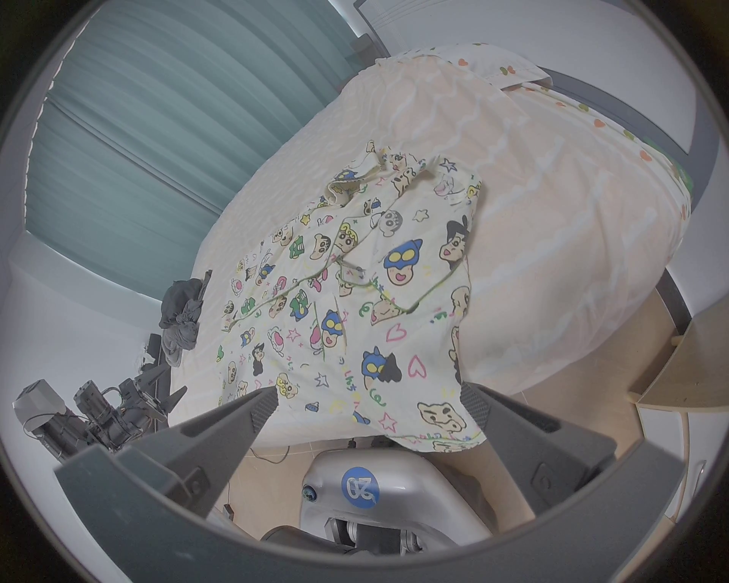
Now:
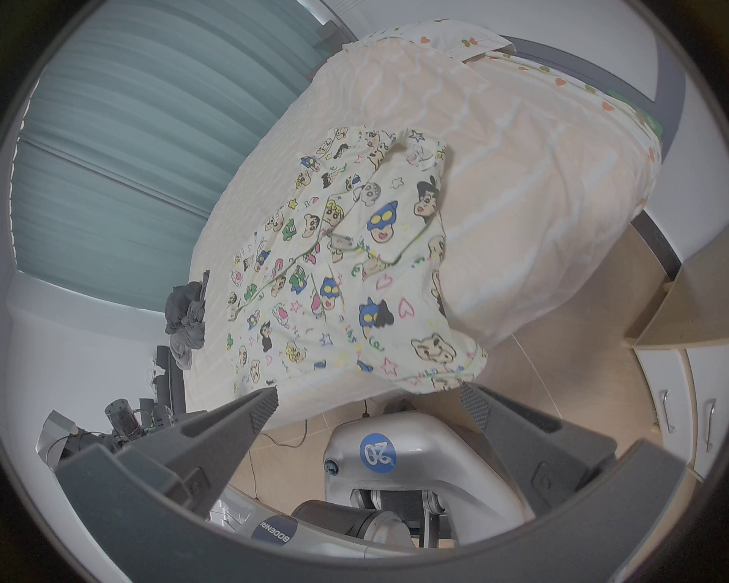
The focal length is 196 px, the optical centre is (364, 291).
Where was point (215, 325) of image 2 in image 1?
[208, 331]
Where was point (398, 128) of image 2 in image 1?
[427, 153]
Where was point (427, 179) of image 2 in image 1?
[459, 219]
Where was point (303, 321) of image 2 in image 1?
[299, 353]
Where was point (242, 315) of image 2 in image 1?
[236, 329]
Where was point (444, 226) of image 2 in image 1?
[470, 275]
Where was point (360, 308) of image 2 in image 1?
[364, 355]
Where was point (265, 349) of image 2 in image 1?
[256, 372]
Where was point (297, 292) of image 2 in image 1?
[297, 319]
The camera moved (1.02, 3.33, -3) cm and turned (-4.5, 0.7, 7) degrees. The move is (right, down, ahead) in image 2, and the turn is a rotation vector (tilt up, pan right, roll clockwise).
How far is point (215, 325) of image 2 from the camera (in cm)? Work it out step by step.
Same point in image 1: (208, 331)
Lens distortion: too large to triangulate
Depth by eye ≈ 59.9 cm
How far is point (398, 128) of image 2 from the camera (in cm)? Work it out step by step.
Same point in image 1: (427, 153)
Lens distortion: too large to triangulate
Depth by eye ≈ 29.1 cm
